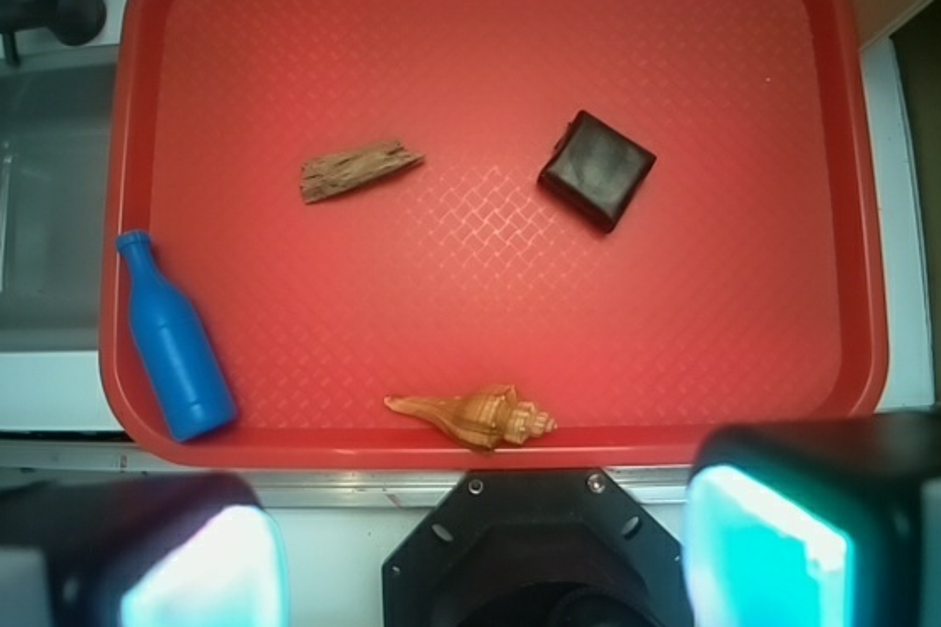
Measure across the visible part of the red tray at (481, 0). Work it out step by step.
Actual size ≈ 43.2 cm
Edges: (107, 192), (874, 192)
Size in pixels = 874 - 107 = 767 px
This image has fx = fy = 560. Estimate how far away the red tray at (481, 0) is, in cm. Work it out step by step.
Depth = focal length * actual size / size in pixels = 560 * 43.2 / 767 = 31.5 cm
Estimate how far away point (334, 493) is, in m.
0.300
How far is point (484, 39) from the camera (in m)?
0.326
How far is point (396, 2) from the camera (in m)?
0.326
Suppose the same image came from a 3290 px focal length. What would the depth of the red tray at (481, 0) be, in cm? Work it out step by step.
Depth = focal length * actual size / size in pixels = 3290 * 43.2 / 767 = 185.3 cm
